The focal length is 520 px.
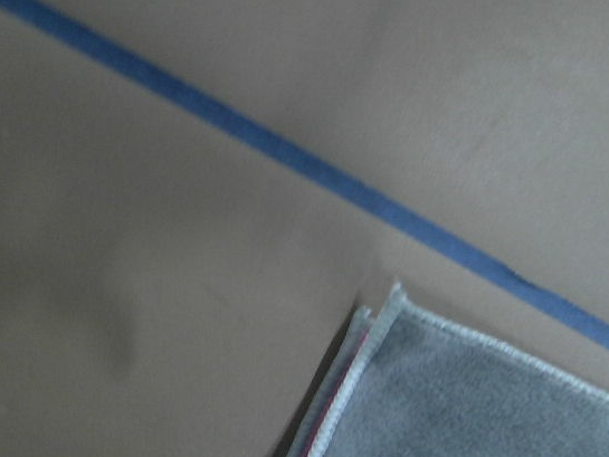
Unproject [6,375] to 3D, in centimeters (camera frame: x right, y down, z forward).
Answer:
(-10.9, 5.4, 18.5)

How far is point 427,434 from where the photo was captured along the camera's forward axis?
8.40 inches

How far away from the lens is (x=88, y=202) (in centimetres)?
19.1

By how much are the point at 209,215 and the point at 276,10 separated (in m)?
0.085

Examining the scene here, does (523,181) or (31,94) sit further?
(523,181)

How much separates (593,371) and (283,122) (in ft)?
0.575

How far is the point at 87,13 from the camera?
191mm

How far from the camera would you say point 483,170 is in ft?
0.734

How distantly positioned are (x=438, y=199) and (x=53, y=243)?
6.02 inches

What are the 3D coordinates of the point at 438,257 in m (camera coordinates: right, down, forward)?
(0.056, 0.012, 0.220)

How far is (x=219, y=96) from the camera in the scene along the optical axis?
0.201m

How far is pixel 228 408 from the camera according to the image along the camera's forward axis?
0.662 ft

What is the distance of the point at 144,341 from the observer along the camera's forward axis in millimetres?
195

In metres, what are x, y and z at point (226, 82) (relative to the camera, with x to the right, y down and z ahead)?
(-0.030, -0.057, 0.201)

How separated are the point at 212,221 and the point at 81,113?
0.063m

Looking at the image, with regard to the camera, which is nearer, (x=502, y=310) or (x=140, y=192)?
(x=140, y=192)

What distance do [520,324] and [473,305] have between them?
0.024m

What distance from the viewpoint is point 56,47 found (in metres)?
0.189

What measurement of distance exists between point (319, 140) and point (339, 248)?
44 millimetres

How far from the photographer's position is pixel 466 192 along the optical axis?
0.222 m

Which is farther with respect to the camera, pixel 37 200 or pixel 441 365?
pixel 441 365
